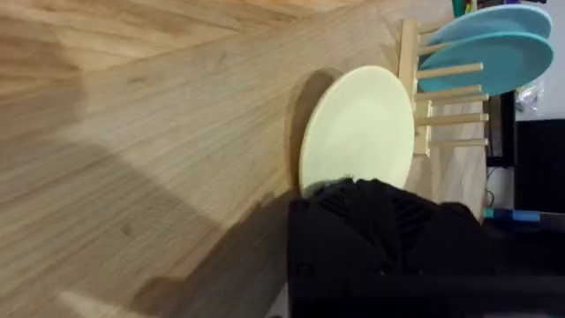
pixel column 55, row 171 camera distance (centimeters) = 9
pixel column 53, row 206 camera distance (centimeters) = 9
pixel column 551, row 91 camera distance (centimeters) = 194
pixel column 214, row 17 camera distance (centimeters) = 13
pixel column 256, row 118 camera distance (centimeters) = 16
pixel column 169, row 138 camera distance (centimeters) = 12
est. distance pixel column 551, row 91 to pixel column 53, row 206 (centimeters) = 255
